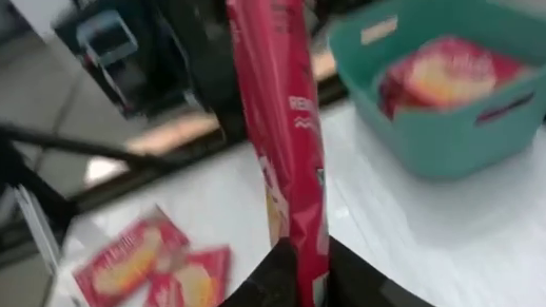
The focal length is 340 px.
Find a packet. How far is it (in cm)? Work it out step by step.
Position in the image: (141, 253)
Opposite edges: (85, 295), (176, 227)
Size in the image = sqrt((176 - 85)^2 + (295 - 227)^2) = 114 px
Actual size ≈ 15.5 cm
Distance from the camera = focal length * actual size / size in the image = 340 * 15.5 / 114 = 46.2 cm
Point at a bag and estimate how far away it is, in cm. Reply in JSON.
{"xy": [272, 59], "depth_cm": 9.1}
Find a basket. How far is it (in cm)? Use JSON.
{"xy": [446, 144], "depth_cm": 35.2}
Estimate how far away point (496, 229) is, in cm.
34.4
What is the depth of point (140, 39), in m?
2.298
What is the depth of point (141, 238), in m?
0.504
